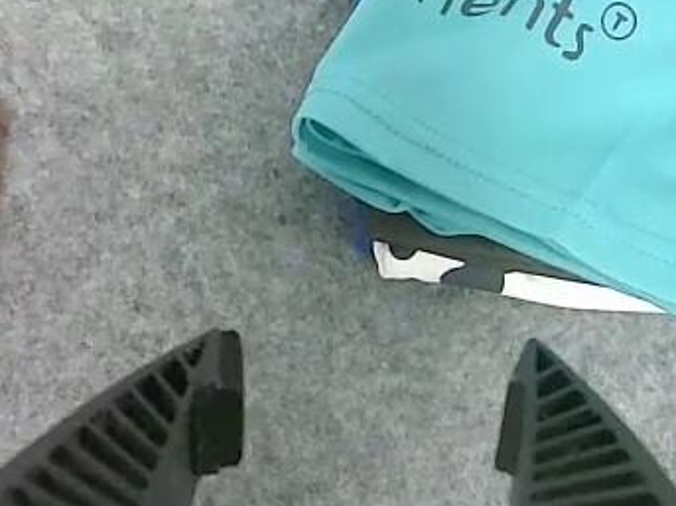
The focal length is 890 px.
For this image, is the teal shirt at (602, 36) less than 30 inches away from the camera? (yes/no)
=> yes
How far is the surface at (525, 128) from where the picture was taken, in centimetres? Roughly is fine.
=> 26 centimetres
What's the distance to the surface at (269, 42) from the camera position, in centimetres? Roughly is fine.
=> 31 centimetres
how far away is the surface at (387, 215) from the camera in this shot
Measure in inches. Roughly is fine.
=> 11 inches
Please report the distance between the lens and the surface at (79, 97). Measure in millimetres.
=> 293 millimetres
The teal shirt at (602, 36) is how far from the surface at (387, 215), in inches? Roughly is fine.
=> 3 inches
